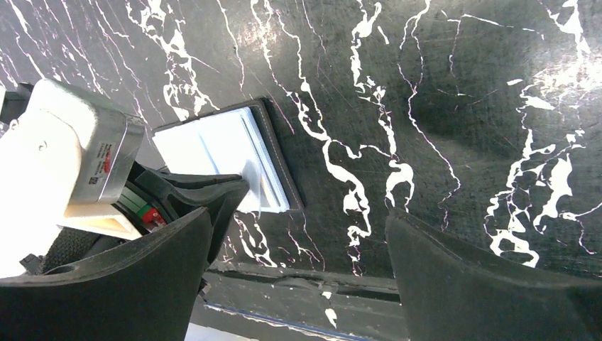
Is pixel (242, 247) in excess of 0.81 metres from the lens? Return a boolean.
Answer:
false
